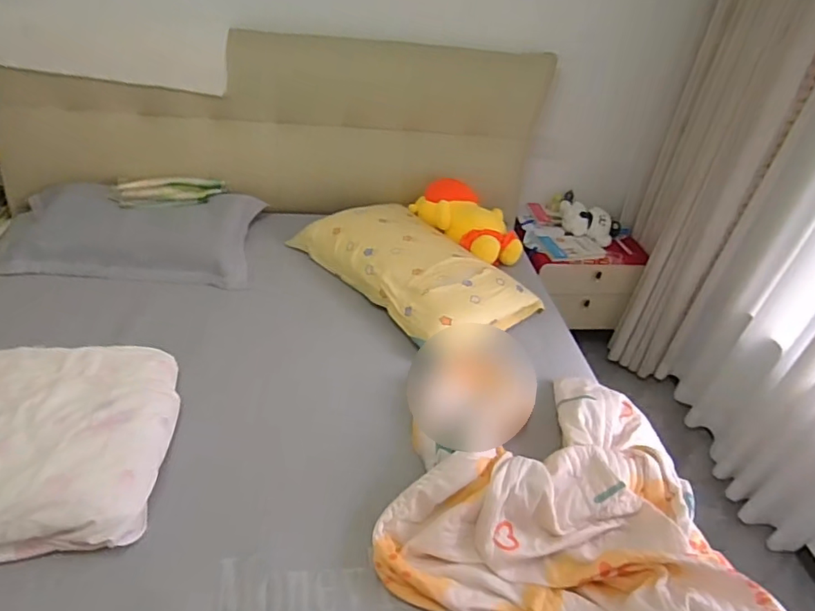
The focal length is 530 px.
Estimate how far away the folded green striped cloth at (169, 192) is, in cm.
169.3
